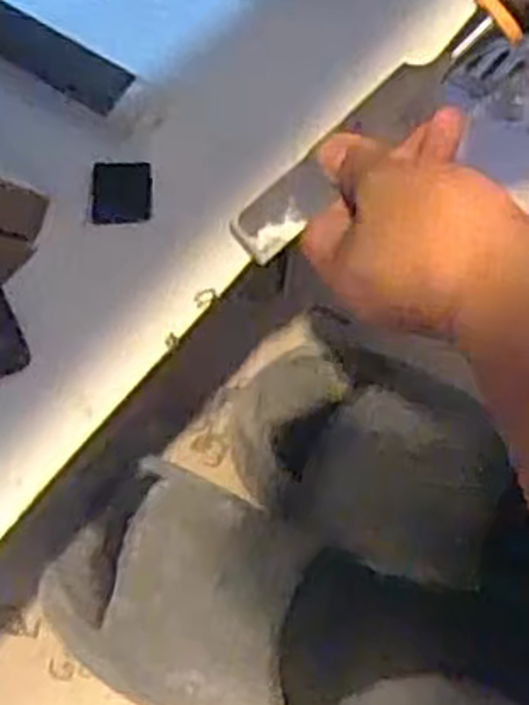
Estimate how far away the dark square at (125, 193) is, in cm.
50.1
